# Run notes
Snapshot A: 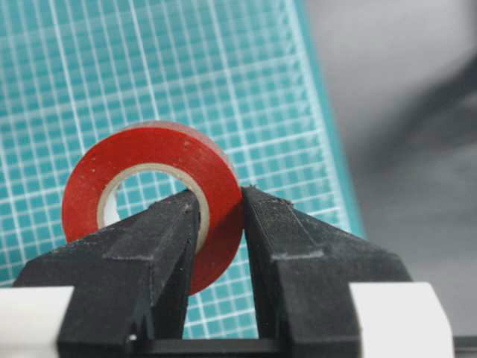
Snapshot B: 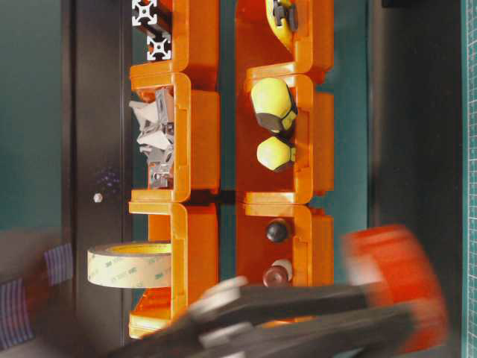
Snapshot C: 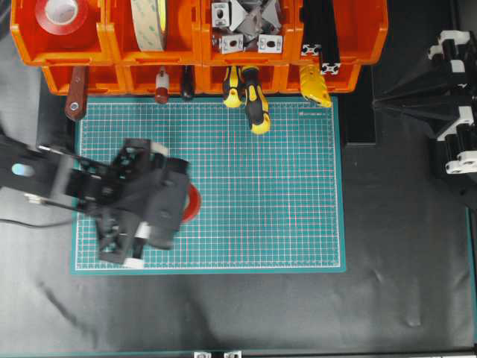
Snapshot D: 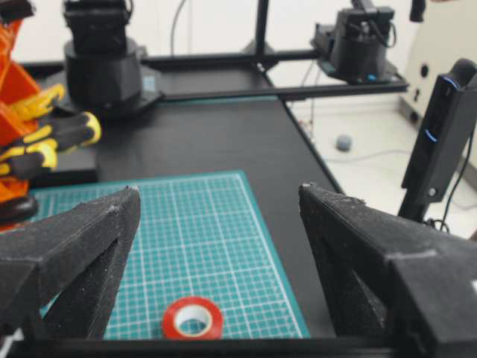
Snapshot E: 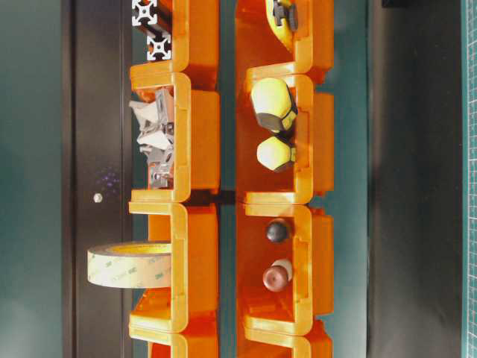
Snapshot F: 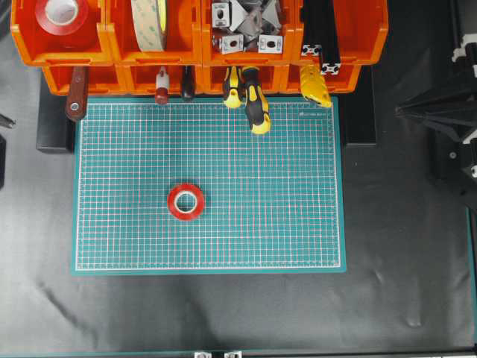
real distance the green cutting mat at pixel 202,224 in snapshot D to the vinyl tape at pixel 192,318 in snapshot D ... 14.3cm
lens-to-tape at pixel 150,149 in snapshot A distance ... 14.2cm
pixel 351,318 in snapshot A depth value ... 7.0cm
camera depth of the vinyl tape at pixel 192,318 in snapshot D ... 48.5cm
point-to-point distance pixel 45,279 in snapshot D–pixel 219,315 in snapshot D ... 39.7cm
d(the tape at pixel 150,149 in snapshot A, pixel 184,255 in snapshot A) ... 3.5cm
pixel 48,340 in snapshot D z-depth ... 9.3cm
